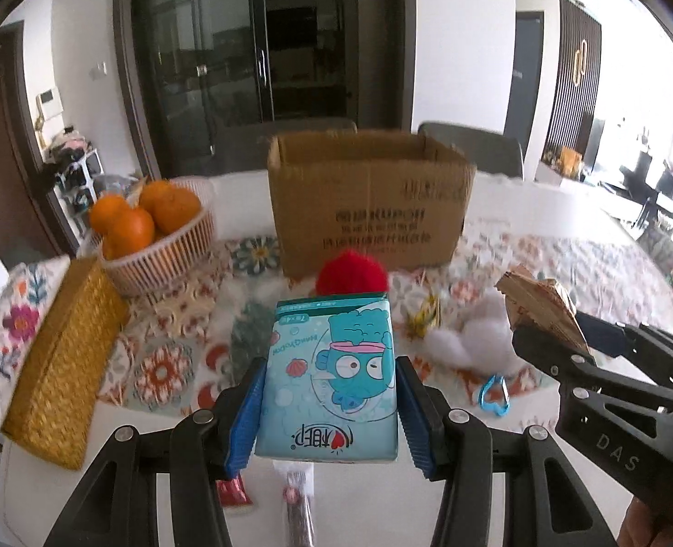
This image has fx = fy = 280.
Pixel (x=398, y=514) is at a depth of 161mm.
Between pixel (x=424, y=126) and pixel (x=238, y=247), the distance is 590mm.
The image puts pixel (x=155, y=265) at a depth of 322mm.
Relative to the camera, pixel (x=424, y=126) sits at a depth of 671mm.
From where the picture was taken, pixel (x=238, y=247) is about 419mm away.
The nearer to the camera, of pixel (x=437, y=397) and pixel (x=457, y=215), is pixel (x=437, y=397).
Pixel (x=326, y=58) is at a depth of 2676mm.
